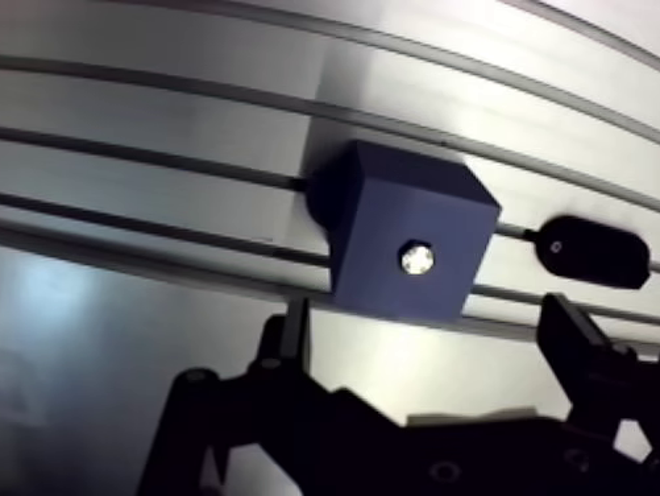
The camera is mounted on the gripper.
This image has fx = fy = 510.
(1) distance from camera to the spot at x=506, y=246, in inches? Answer in a sentence.
Solution: From where the picture was taken, the spot at x=506, y=246 is about 13.4 in away.
(2) Where in the image can you see the slotted table? (Use "NOT_FOUND" if it's out of view.)
Solution: x=112, y=144
(3) How far is the spot at x=394, y=416 away from the small black oblong holder near x=592, y=253, in inches? Answer in a sentence. (Use "NOT_FOUND" if it's out of view.)
Solution: distance from the spot at x=394, y=416 to the small black oblong holder near x=592, y=253 is roughly 8.0 in
(4) How far off is the spot at x=517, y=206 from whoever took this picture, in inches? Answer in a sentence.
Solution: In camera coordinates, the spot at x=517, y=206 has a depth of 12.9 in.
